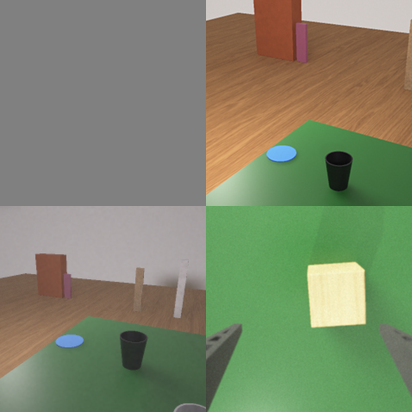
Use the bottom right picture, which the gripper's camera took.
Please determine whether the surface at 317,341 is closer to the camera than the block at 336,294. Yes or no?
No.
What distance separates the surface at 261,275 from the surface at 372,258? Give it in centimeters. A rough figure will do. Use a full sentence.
The distance from the surface at 261,275 to the surface at 372,258 is 8 centimeters.
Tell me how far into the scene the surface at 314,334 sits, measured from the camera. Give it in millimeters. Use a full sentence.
The surface at 314,334 is at a depth of 195 millimeters.
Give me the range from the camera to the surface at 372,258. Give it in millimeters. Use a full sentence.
The surface at 372,258 sits 176 millimeters from the camera.
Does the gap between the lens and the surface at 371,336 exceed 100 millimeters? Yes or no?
Yes.
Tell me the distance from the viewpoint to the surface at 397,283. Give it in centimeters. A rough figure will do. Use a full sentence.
Looking through the camera, the surface at 397,283 is about 18 centimeters away.
